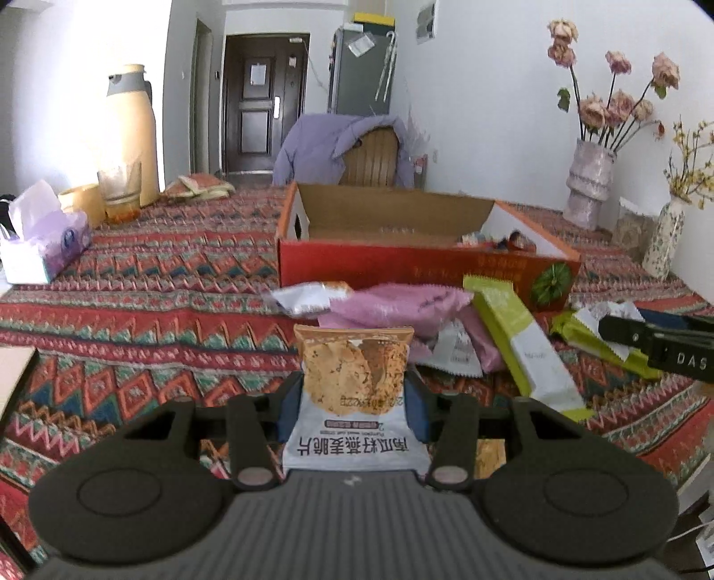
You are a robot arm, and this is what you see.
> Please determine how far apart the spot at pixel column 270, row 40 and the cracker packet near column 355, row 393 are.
507.9cm
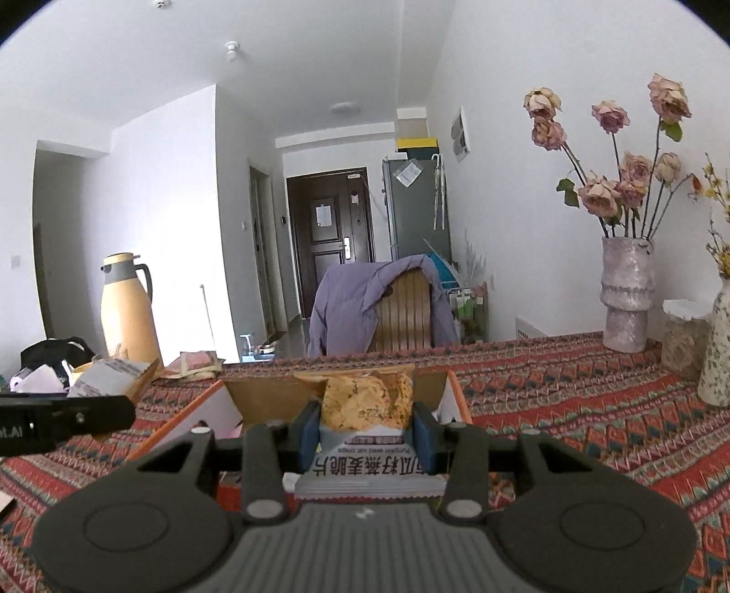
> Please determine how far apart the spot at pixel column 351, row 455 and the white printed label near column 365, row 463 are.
0.6cm
